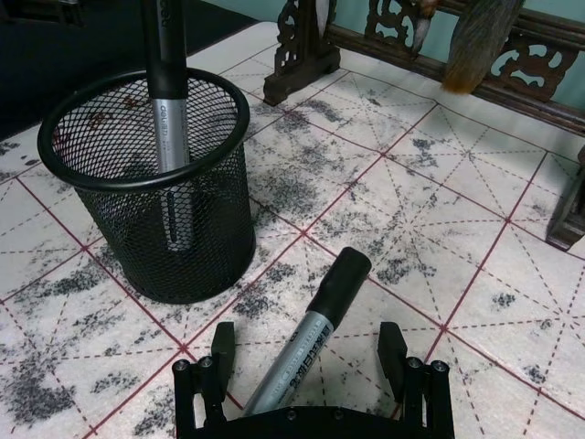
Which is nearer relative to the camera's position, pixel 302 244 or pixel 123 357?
pixel 123 357

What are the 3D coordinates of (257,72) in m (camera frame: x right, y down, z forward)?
(-0.035, -0.155, 0.378)

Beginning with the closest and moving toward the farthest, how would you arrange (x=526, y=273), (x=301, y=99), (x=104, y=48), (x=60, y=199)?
(x=526, y=273) → (x=60, y=199) → (x=301, y=99) → (x=104, y=48)

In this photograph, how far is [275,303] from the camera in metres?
0.208

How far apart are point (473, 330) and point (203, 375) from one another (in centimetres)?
14.8

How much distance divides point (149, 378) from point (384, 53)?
280 mm

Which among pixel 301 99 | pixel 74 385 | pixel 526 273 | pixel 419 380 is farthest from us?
pixel 301 99

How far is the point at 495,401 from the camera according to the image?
174mm

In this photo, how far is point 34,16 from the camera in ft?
0.733

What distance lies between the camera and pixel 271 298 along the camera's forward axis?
0.210m

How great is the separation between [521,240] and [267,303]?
0.172 meters

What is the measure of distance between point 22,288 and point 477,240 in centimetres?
28.5

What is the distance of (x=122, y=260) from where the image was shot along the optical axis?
0.185 meters

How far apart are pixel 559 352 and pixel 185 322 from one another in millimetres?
202

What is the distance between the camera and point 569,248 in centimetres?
23.0

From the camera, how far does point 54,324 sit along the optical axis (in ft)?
0.647

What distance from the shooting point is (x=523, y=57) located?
0.228 metres

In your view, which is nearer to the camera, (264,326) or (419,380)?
(419,380)

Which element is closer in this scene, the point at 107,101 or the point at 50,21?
the point at 107,101

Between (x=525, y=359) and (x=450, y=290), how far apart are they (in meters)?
0.050

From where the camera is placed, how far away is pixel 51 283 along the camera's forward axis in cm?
21.3

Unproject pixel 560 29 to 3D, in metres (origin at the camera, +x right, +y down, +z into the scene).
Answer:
(0.158, -0.111, 0.209)

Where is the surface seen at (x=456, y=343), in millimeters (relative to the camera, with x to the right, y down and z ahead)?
(90, 67, 193)
